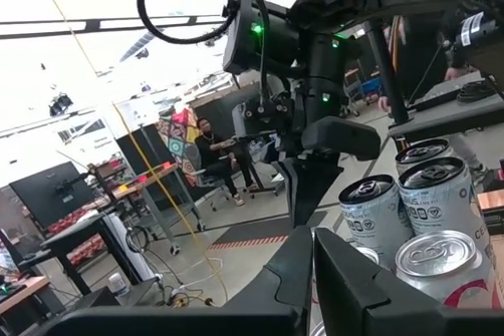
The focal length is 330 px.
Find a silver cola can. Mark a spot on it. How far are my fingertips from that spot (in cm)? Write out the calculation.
Where the fingertips would meet: pixel (313, 240), depth ≈ 11.0 cm
Silver cola can: pixel (444, 267), depth ≈ 21.3 cm
Forward = object depth − fingertip depth = 21.3 − 11.0 = 10.3 cm
Right of the fingertips ≈ 9.6 cm
Down from the fingertips ≈ 3.6 cm
Distance = √(forward² + right² + down²) = √(10.3² + 9.6² + 3.6²) = 14.5 cm
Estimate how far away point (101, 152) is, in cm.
447.4
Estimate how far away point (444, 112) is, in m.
0.992
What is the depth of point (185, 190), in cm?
438.1
